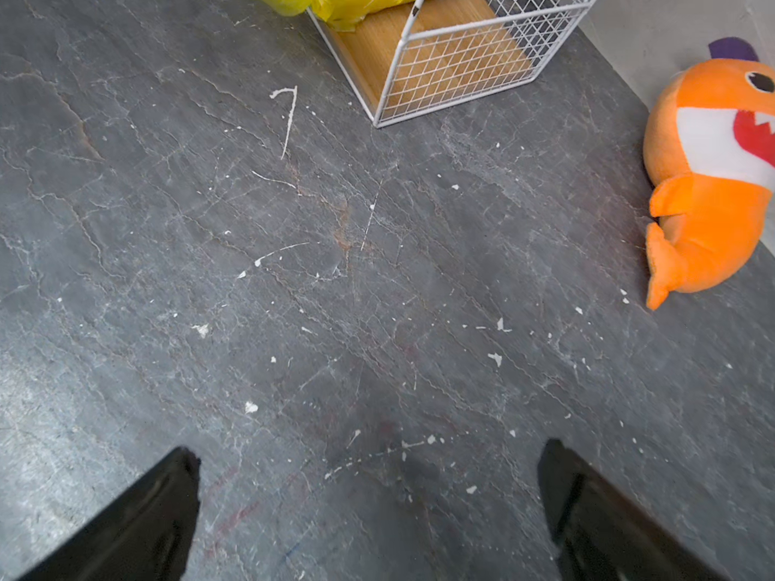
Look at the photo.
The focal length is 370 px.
left/right + up/down from the gripper axis to the orange plush shark seen at (723,121)
Right 28.1 centimeters, up 4.5 centimeters
What's the approach-axis offset to the orange plush shark seen at (723,121) from the fingertips?
25.5 centimeters
